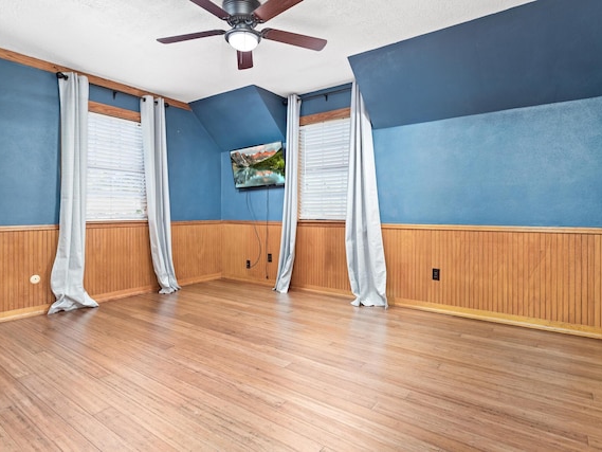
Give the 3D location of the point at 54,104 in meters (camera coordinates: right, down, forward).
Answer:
(-2.57, -1.27, 3.58)

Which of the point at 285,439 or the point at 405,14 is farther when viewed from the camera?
the point at 405,14

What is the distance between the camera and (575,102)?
304 centimetres

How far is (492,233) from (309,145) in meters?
2.36

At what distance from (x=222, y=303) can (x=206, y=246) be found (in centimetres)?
152

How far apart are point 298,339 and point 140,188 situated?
2.91 meters

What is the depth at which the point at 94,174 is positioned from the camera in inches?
156

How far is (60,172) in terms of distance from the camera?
11.8 ft

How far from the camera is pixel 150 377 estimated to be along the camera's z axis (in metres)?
2.14

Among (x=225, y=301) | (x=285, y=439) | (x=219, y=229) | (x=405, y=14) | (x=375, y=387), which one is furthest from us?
(x=219, y=229)

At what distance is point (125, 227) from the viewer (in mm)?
4212

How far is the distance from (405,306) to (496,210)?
1.34m

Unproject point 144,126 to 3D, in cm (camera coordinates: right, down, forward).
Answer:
(-196, -124, 431)

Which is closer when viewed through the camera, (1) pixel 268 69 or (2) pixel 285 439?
(2) pixel 285 439

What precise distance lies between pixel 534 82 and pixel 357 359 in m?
2.75

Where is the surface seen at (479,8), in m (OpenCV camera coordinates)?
(1.31, -1.59, 2.59)

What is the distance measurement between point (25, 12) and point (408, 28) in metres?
2.97

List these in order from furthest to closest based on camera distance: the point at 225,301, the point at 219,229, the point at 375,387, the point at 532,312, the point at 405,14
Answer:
the point at 219,229
the point at 225,301
the point at 532,312
the point at 405,14
the point at 375,387

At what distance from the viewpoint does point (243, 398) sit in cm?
191

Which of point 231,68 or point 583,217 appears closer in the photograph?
point 583,217

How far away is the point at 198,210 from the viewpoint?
16.8ft

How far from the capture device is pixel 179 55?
11.0 feet

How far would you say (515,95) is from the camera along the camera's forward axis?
3.18m
